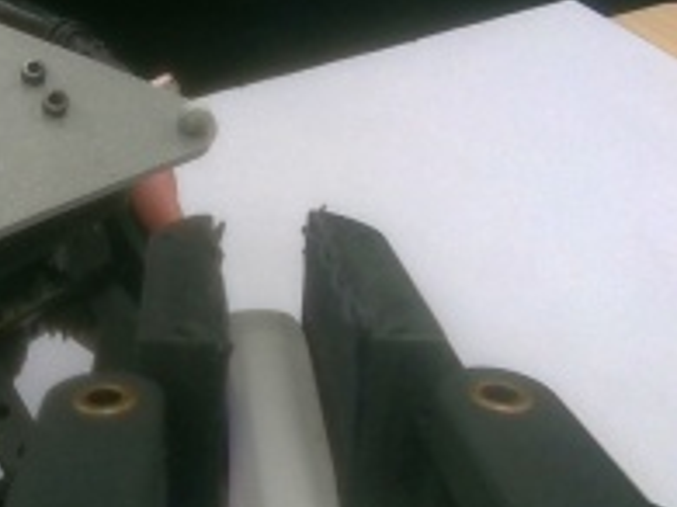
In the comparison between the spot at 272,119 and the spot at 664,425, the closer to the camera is the spot at 664,425.
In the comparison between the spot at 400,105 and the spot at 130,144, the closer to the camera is the spot at 130,144.
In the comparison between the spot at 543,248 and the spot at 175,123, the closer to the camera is the spot at 175,123.
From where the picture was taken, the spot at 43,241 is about 6.4 inches away.
